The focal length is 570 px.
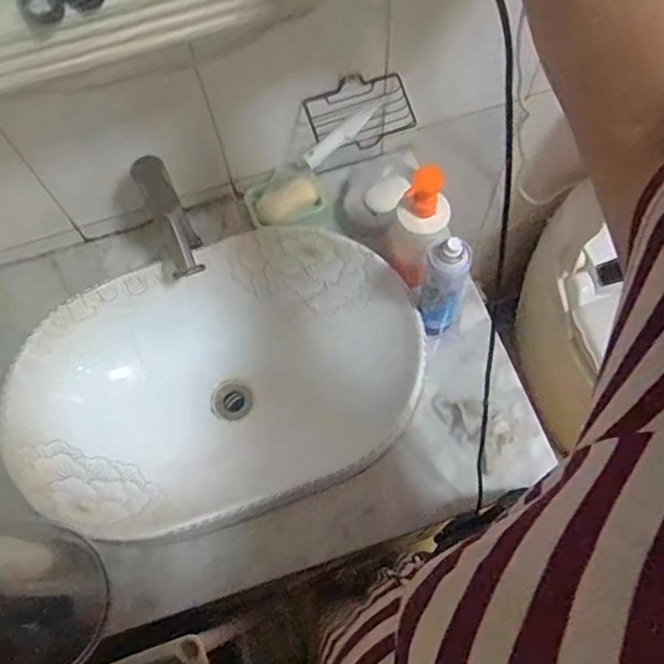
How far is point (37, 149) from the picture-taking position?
78.9 cm

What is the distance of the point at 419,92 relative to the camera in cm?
94.4

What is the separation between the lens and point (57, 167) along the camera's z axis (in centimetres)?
81.9

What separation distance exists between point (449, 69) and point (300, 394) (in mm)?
534

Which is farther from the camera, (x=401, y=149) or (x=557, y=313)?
(x=557, y=313)

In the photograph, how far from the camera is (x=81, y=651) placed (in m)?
0.576

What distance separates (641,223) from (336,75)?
2.107 feet

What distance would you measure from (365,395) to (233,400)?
0.210 m

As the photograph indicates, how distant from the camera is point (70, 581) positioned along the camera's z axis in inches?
24.28

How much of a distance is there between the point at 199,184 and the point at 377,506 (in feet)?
1.823

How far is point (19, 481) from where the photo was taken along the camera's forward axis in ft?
2.350

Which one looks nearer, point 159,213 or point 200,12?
point 200,12

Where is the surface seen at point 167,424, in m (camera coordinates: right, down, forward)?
(-0.254, 0.144, 0.864)

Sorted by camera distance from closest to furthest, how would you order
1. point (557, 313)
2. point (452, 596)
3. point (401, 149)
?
point (452, 596), point (401, 149), point (557, 313)

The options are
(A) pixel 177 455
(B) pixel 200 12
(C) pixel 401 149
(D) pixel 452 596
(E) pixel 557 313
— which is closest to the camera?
(D) pixel 452 596

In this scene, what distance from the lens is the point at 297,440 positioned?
87.2cm

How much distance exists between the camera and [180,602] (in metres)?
0.719

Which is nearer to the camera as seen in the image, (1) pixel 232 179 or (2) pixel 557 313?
(1) pixel 232 179

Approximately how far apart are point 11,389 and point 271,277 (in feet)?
1.315

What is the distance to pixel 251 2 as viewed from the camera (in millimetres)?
539

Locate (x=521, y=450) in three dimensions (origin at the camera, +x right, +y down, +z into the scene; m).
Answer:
(0.257, 0.163, 0.757)

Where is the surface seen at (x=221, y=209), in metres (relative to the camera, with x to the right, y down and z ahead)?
(-0.177, -0.190, 0.940)

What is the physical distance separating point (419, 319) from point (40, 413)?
21.61 inches
